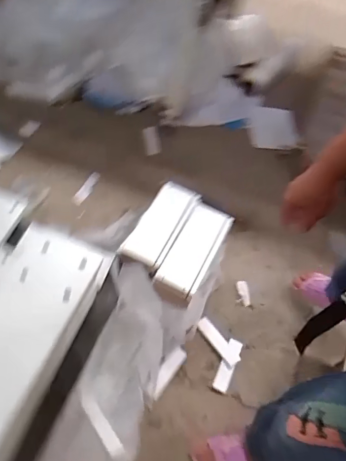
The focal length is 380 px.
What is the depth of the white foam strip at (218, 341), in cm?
119.0
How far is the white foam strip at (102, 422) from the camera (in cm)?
100.2
